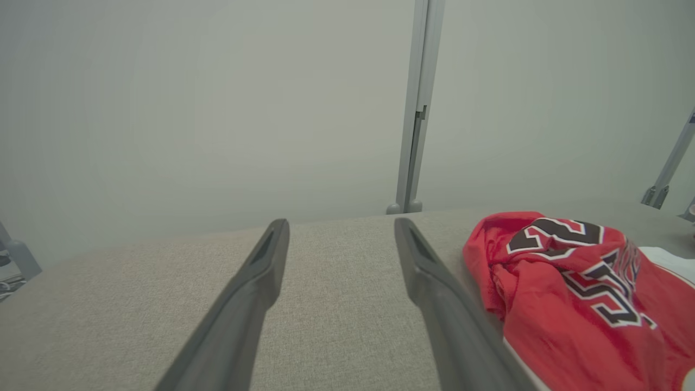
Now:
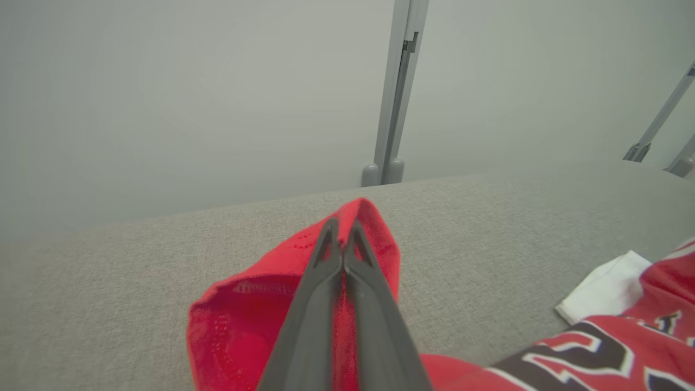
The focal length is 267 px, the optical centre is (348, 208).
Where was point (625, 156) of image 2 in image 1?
[643, 199]
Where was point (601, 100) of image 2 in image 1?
[602, 149]
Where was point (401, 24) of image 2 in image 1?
[413, 100]
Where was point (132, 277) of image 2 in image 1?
[240, 254]
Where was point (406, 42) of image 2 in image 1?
[417, 112]
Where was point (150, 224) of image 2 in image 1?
[245, 230]
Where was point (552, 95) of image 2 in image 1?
[551, 146]
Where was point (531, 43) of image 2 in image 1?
[523, 107]
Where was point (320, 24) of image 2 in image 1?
[353, 105]
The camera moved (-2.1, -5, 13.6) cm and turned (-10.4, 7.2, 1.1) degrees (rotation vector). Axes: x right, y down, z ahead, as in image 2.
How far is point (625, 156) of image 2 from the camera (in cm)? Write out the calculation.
Match in image 1: (643, 199)
Lens distortion: too large to triangulate
Depth by eye ~ 92.0 cm
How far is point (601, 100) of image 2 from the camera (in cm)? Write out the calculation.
Match in image 1: (602, 149)
Lens distortion: too large to triangulate
Depth by eye ~ 72.1 cm
